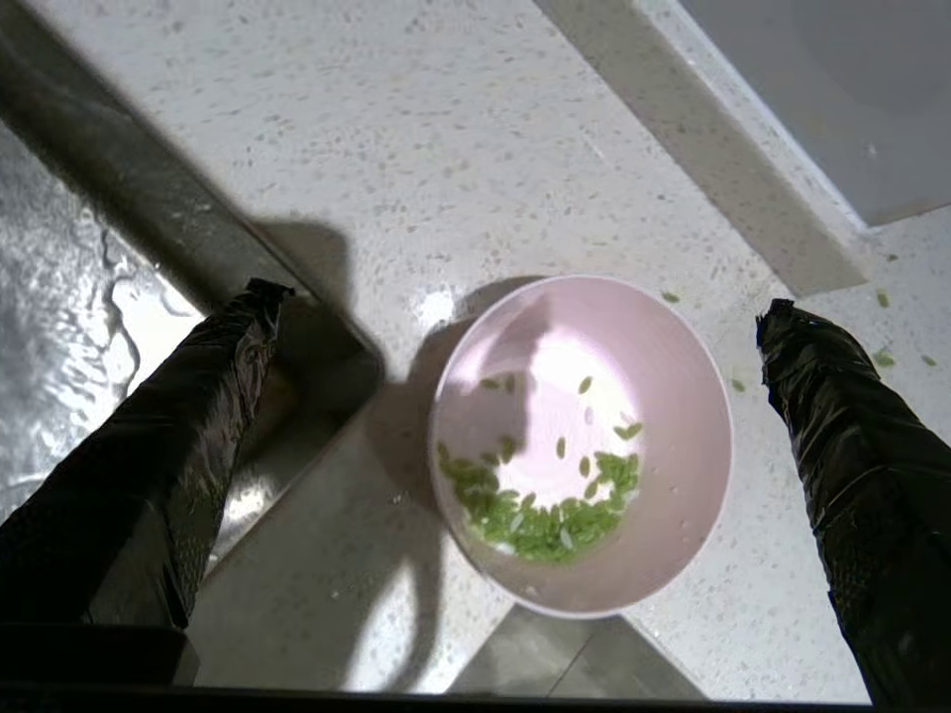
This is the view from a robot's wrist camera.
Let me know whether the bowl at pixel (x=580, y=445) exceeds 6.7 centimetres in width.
yes

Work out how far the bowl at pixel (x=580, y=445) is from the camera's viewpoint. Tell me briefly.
The range from the camera to the bowl at pixel (x=580, y=445) is 268 millimetres.

